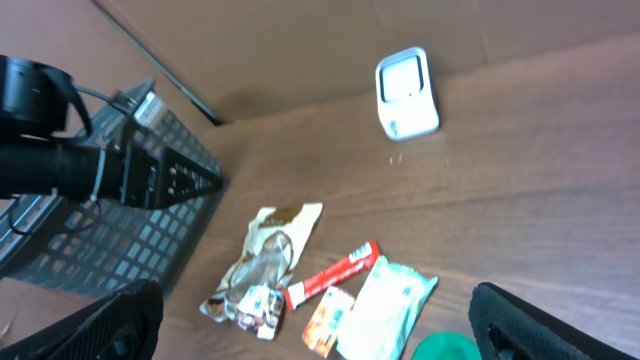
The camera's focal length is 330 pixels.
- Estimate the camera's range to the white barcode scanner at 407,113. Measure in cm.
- Maybe 51.6 cm.
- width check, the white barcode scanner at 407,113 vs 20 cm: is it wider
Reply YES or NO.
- NO
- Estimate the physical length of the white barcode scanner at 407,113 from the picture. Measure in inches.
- I make the white barcode scanner at 407,113 about 5.7 in.
